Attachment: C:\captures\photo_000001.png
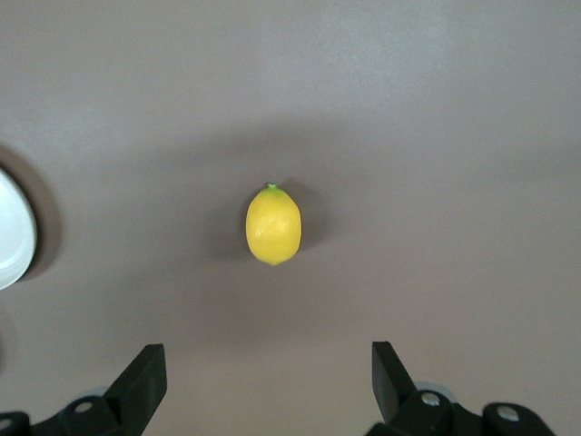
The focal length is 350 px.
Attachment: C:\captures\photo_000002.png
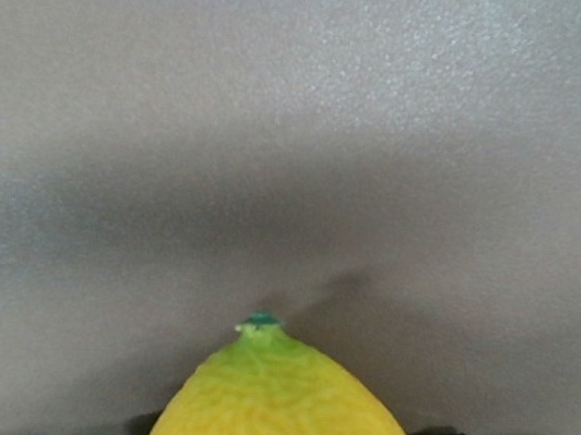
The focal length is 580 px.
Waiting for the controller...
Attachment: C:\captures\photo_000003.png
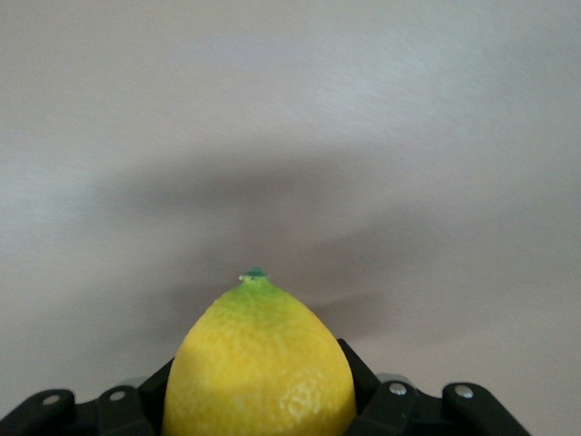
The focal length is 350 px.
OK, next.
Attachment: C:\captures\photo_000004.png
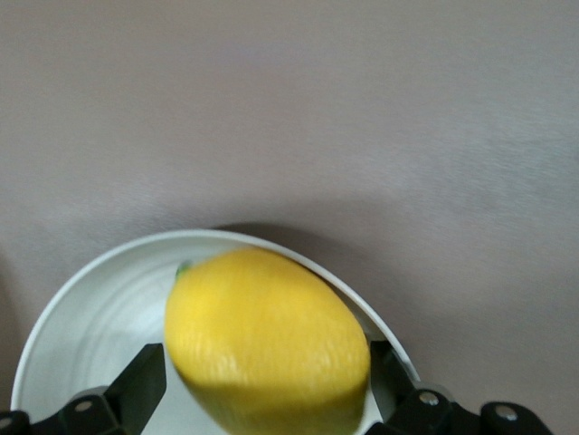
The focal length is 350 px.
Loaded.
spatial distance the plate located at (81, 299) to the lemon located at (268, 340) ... 9.9 cm
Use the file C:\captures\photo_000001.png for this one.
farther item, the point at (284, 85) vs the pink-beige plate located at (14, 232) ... The pink-beige plate located at (14, 232)
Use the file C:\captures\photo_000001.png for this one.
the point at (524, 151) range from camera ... 38.7 cm
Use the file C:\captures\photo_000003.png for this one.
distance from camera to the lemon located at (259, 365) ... 10.0 cm
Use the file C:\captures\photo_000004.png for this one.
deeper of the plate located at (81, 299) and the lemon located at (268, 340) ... The plate
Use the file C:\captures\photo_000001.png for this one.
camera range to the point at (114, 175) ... 42.6 cm
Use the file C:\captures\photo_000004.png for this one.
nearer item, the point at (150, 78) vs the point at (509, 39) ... The point at (509, 39)
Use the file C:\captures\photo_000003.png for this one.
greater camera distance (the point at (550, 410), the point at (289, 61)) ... The point at (550, 410)
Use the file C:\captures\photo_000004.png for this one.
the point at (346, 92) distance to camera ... 15.6 cm
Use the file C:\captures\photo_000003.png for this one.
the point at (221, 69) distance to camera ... 17.1 cm
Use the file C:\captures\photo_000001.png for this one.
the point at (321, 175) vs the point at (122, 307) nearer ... The point at (321, 175)
